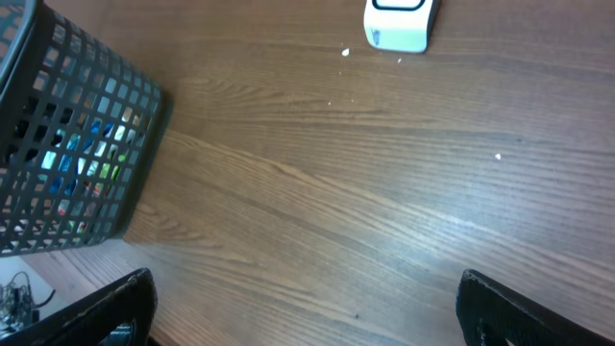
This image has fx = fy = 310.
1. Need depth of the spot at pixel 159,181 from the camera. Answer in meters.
~0.630 m
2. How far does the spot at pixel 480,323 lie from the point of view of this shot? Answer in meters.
~0.082 m
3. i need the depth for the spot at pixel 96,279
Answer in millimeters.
~652 mm
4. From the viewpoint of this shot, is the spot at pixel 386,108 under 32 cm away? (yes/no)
no
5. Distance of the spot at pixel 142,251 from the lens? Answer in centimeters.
~60.9 cm
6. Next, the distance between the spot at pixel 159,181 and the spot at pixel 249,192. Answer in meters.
~0.226 m
